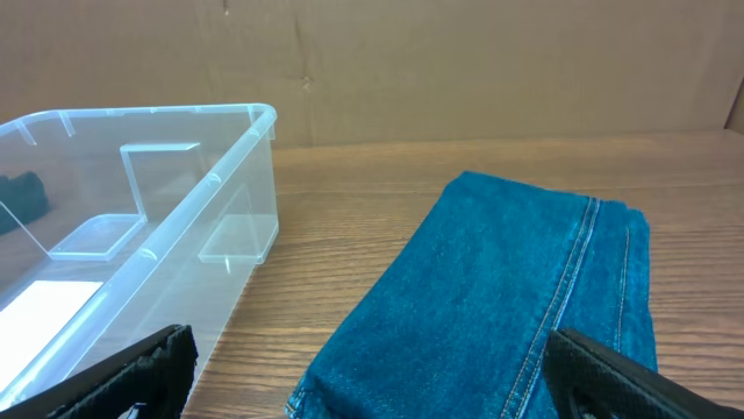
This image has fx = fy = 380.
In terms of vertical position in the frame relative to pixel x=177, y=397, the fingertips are further up.
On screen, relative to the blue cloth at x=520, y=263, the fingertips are lower.
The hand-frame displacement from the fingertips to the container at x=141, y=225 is 27 centimeters to the left, 13 centimeters down and 32 centimeters forward.
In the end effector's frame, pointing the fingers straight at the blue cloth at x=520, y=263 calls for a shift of 12 centimeters to the right and 9 centimeters down.
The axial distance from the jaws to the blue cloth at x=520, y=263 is 18 centimeters.
